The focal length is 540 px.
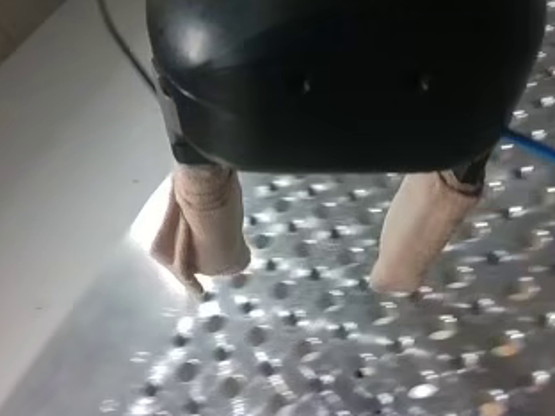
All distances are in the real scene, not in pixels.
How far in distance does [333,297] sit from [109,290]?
10.2 cm

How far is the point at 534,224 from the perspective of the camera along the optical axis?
0.19m

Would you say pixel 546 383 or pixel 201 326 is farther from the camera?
pixel 201 326

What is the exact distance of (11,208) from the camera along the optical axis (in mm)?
313

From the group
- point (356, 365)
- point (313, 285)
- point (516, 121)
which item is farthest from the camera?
point (516, 121)

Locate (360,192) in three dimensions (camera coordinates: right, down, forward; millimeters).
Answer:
(35, -6, 225)

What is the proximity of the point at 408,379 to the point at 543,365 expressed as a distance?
0.04 m

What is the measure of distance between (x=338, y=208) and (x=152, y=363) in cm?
9.5

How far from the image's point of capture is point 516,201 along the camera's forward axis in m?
0.20

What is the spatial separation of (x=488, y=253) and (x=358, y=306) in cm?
4.8

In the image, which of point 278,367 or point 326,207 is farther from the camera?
point 326,207

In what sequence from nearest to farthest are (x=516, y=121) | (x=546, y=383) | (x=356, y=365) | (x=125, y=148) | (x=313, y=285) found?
(x=546, y=383) < (x=356, y=365) < (x=313, y=285) < (x=516, y=121) < (x=125, y=148)

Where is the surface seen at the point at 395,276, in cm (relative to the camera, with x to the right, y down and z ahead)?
(3.4, 2.0, 15.4)

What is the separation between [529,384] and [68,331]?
0.18 m

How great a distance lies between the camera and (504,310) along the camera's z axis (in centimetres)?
17.1

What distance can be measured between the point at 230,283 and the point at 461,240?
0.09 m

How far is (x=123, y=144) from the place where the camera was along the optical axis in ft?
1.04

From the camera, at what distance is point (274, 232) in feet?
0.74

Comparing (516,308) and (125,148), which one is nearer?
(516,308)

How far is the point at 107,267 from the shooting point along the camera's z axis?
0.25 meters

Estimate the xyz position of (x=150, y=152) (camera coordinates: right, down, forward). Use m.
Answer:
(-0.071, -0.031, 0.305)

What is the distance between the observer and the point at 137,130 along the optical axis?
0.33m

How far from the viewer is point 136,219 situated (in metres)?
0.26
